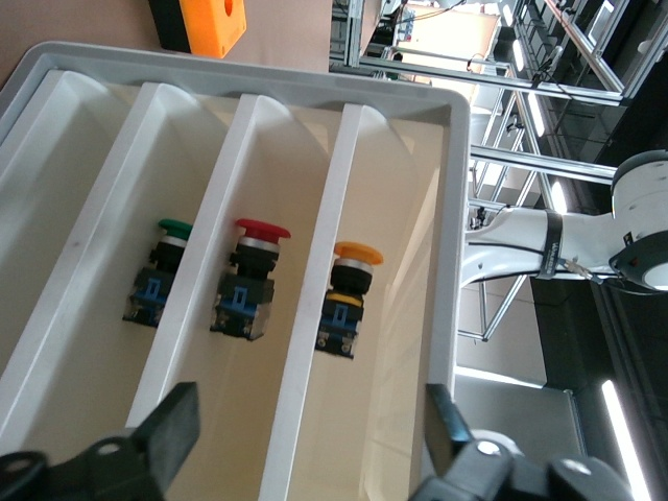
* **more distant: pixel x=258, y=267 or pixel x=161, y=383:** Pixel x=258, y=267
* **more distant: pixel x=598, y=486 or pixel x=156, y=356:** Pixel x=156, y=356
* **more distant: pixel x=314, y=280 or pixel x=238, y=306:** Pixel x=238, y=306
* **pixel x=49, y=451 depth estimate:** 221 millimetres
